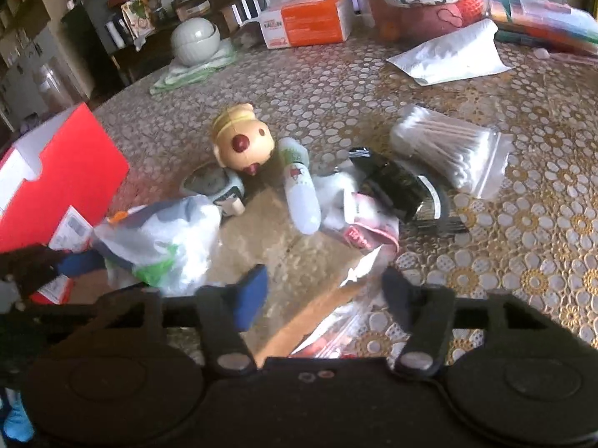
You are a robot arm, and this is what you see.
the tan squash-shaped toy how wide
0.046 m
Check which of the tan squash-shaped toy and the tissue box located at 306,11 is farther from the camera.
the tissue box
